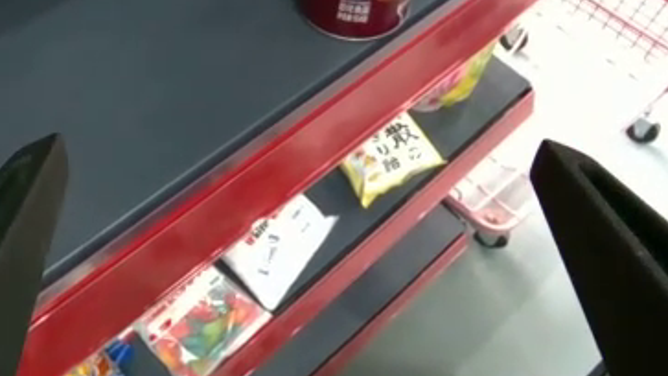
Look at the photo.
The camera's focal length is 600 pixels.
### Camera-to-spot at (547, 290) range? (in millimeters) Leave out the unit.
1369

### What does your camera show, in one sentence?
It shows a tilted view of red-edged store shelves with dark surfaces, holding a few packaged goods, with my gripper's black fingers at both sides.

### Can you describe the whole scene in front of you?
I'm looking down at a shelving unit with dark surfaces and red front edges, tilted diagonally across the view. A dark red can sits on the top shelf, and several bags and packets, including a yellow one with Japanese writing, are on a shelf below. On the right there's a pale floor with red wire carts or baskets on casters, and my black gripper fingers show at both sides.

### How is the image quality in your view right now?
Somewhat blurry, with a bright, washed-out floor at the upper right.

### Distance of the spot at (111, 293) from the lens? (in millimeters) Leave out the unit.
260

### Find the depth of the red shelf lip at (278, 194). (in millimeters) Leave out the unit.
316

